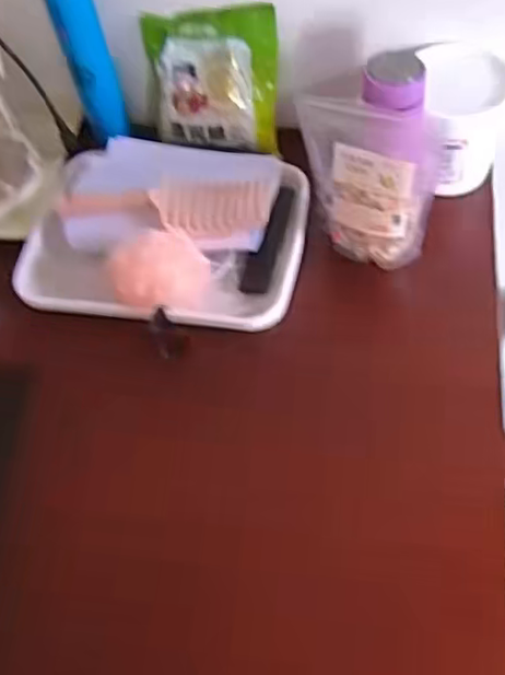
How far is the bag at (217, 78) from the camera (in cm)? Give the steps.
Edges: (223, 5), (224, 149)
Real size ≈ 17.2 cm
Size in pixels = √((224 - 223)² + (149 - 5)²) = 144 px
Focal length ≈ 720 px
Depth = focal length · real size / size in pixels = 720 · 17.2 / 144 = 86.0 cm
